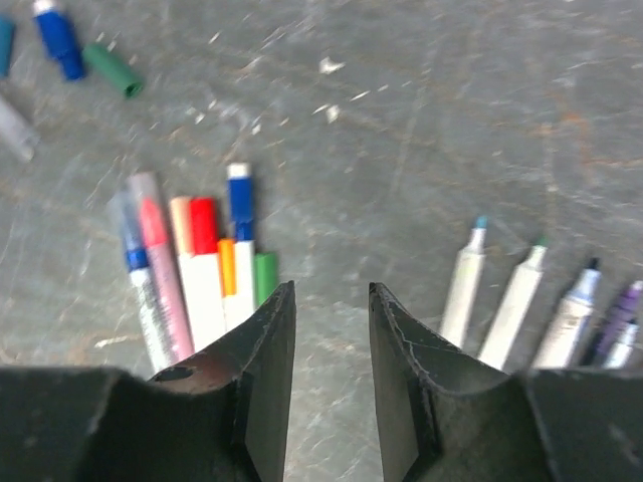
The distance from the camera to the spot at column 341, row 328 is 0.24 meters.
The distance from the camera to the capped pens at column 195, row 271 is 0.23 meters.
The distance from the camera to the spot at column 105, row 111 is 0.24 meters.
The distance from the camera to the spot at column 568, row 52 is 0.23 meters.
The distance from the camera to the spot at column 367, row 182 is 0.24 meters.
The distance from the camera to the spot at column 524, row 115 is 0.23 meters.
